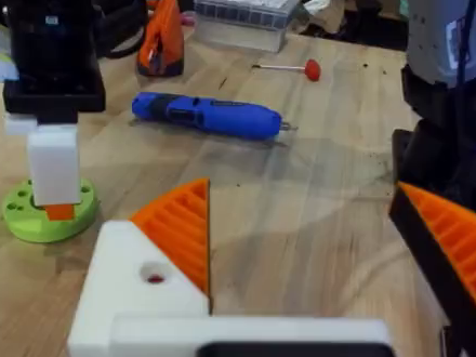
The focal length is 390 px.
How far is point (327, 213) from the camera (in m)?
0.426
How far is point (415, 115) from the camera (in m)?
0.625
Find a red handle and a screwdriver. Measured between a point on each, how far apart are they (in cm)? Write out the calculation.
Red handle: at (313, 70), depth ≈ 71.0 cm
Screwdriver: at (205, 116), depth ≈ 52.1 cm
Offset in the image plane ≈ 22.4 cm
Depth offset = 71.0 − 52.1 = 18.9 cm
Straight-line distance = √(offset in the image plane² + depth offset²) = √(22.4² + 18.9²) = 29.3 cm
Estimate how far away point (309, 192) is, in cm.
45.4
